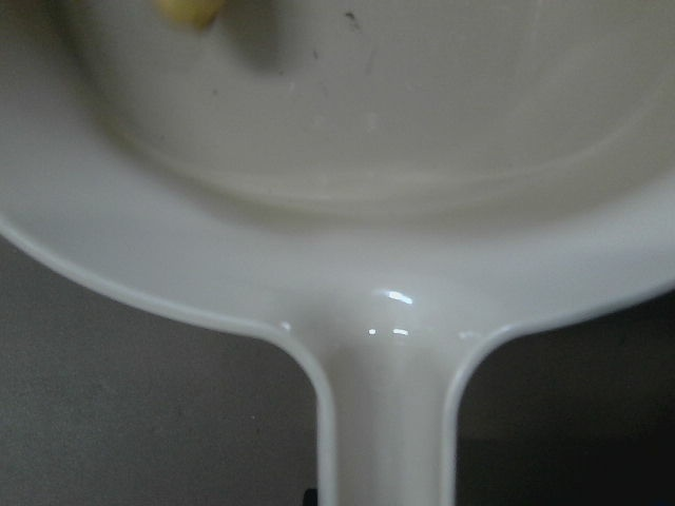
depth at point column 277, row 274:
0.161 m
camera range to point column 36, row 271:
0.178 m
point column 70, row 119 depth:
0.153 m
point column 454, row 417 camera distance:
0.178 m
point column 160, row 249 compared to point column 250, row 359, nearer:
point column 160, row 249
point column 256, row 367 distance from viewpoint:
0.196 m
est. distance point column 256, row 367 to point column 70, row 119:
0.110 m
